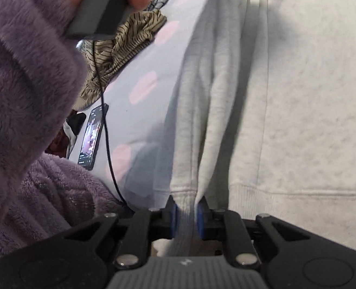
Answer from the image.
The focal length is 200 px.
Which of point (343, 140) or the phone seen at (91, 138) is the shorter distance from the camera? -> Point (343, 140).
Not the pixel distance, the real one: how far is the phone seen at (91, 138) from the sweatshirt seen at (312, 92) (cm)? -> Approximately 44.1 cm.
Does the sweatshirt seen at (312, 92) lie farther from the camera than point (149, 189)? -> No.
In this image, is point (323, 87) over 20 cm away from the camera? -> No.
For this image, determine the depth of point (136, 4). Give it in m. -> Approximately 0.150 m.
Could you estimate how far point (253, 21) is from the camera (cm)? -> Approximately 22.2 cm.
